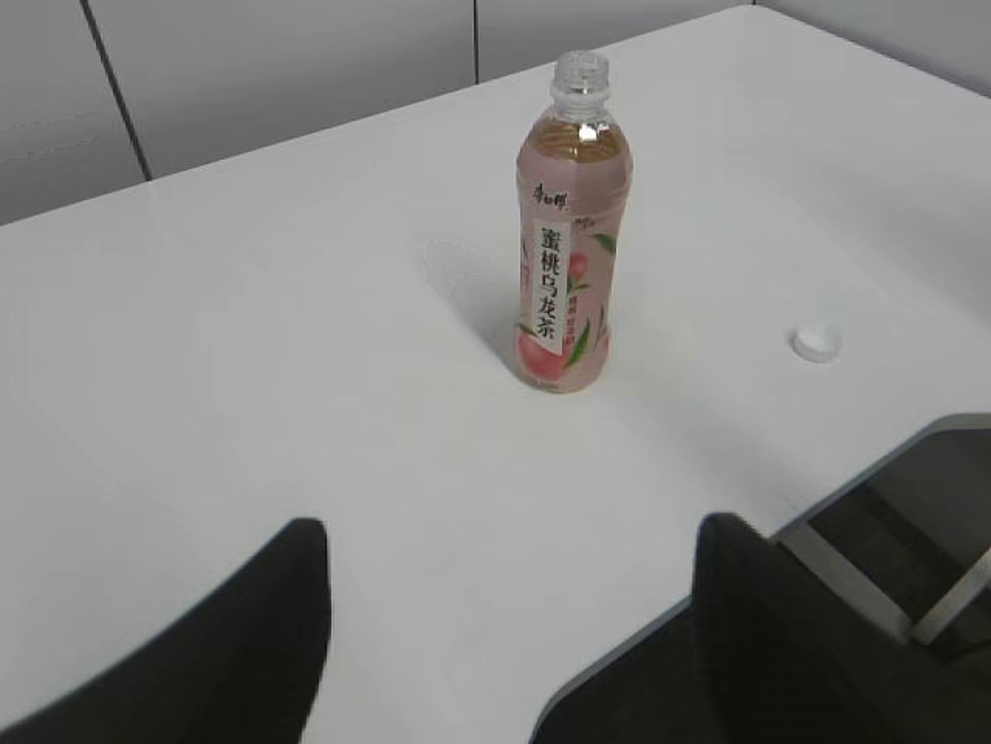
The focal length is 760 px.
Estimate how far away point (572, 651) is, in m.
0.371
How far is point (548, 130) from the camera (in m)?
0.390
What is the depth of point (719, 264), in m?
0.595
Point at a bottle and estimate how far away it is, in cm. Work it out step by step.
Position in the image: (573, 163)
Edge pixels: (522, 221), (619, 222)
Size in the image = √((619 − 522)² + (222 − 221)²) = 97 px
Actual size ≈ 5.3 cm
Depth = focal length × actual size / size in the image = 760 × 5.3 / 97 = 41.5 cm
